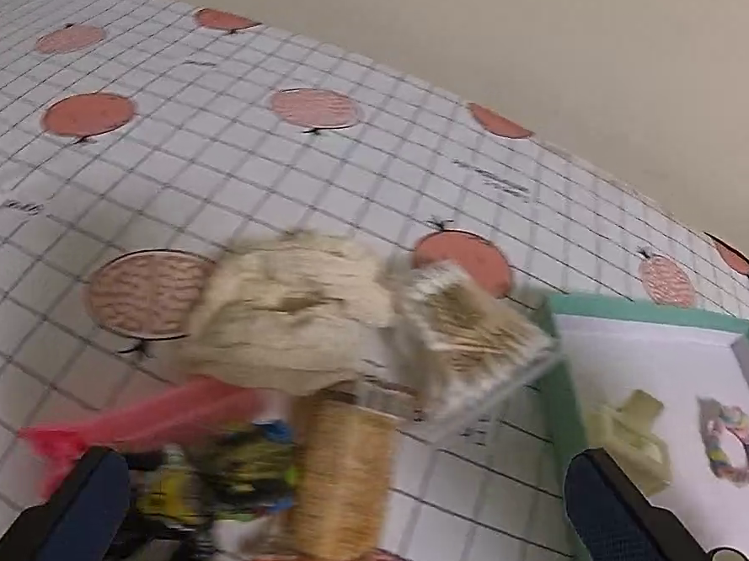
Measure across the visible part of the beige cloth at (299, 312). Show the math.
Real size ~ 8.5 cm
Endpoints: (201, 296), (376, 326)
Apparent size = sqrt((376 - 201)**2 + (326 - 296)**2) = 178 px
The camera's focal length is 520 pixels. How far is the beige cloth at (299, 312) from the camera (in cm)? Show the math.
Distance = focal length * real size / apparent size = 520 * 8.5 / 178 = 24.8 cm
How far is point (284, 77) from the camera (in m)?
0.414
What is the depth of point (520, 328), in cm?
25.1
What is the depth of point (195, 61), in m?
0.404
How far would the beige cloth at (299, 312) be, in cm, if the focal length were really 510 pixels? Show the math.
Distance = focal length * real size / apparent size = 510 * 8.5 / 178 = 24.4 cm
